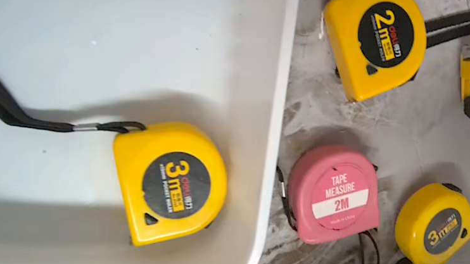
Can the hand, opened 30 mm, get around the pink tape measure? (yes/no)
no
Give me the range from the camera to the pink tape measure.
Depth: 269 mm.
